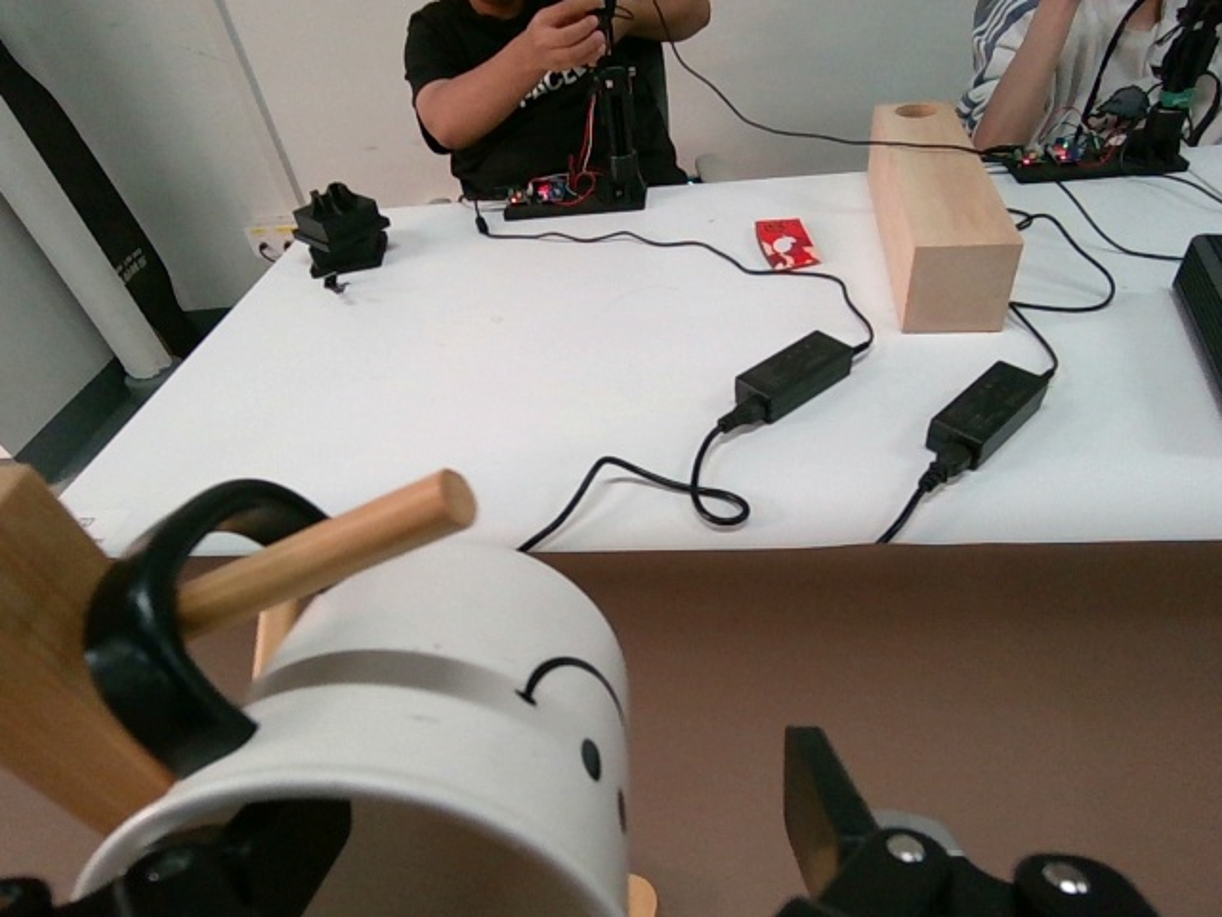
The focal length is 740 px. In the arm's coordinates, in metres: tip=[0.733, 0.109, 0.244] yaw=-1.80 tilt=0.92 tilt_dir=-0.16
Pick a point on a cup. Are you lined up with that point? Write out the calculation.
Cup: at (413, 734)
Where the gripper would land, going straight down: (570, 746)
Gap right in the picture: about -0.019 m
Gap up in the picture: about -0.018 m
Picture right, in the arm's axes = (cos(yaw), sin(yaw)) = (cos(-1.80), sin(-1.80)) = (-0.227, -0.974)
Picture up, in the arm's axes = (-sin(yaw), cos(yaw)) = (0.974, -0.227)
Move = gap right * picture right + gap up * picture up = -0.019 * (-0.227, -0.974) + (-0.018) * (0.974, -0.227) = (-0.013, 0.023) m
New position = tip + move = (0.733, 0.109) + (-0.013, 0.023) = (0.720, 0.132) m
Distance to move = sqrt((-0.013)^2 + 0.023^2) = 0.026 m
Lined up (within 0.02 m)? 0.026 >= 0.02, so no
